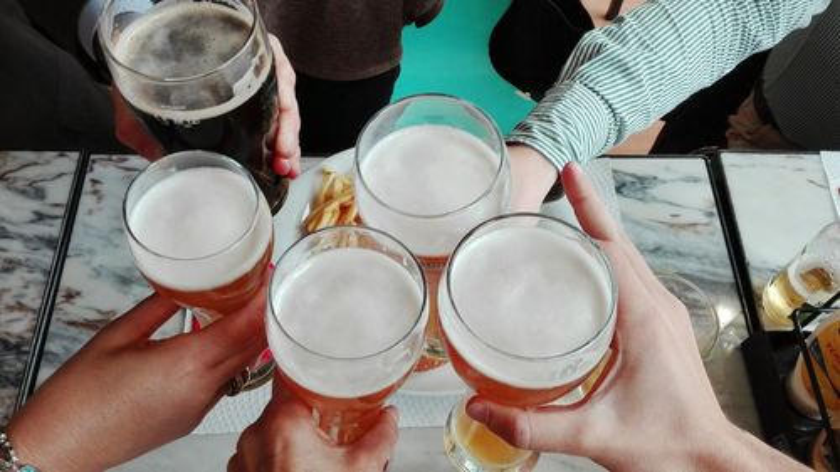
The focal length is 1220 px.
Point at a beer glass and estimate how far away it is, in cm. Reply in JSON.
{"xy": [432, 182], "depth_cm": 80.8}
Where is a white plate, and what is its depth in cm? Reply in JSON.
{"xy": [293, 232], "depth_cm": 94.0}
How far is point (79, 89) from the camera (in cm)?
114.1
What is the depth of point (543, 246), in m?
0.774
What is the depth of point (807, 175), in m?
1.037
